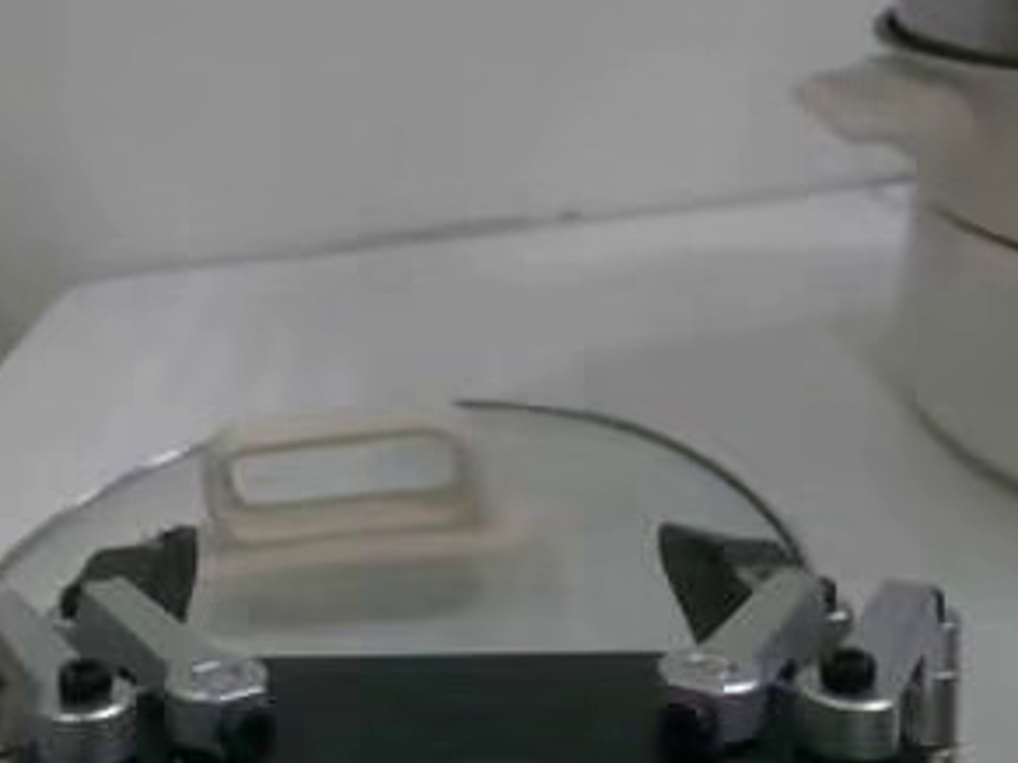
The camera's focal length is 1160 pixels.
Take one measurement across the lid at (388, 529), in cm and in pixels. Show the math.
Physical size ≈ 28.5 cm
Opposite edges: (28, 536), (784, 522)
Size in pixels = sqrt((784 - 28)^2 + (536 - 522)^2) = 756 px
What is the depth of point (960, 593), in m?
0.345
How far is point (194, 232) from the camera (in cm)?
78.9
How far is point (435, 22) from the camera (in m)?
0.731
